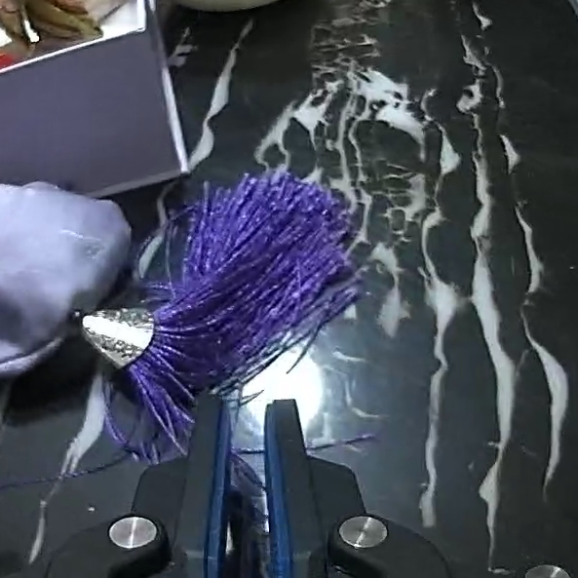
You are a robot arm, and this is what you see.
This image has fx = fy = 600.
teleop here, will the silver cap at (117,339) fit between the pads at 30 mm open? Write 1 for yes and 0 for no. 1
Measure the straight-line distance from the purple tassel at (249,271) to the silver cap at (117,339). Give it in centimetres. Approximately 4.1 cm.
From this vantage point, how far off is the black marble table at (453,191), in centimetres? That's 18.8 cm.
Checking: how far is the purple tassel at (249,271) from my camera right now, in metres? That's 0.168 m.
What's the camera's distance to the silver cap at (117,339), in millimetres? 155 mm, roughly.
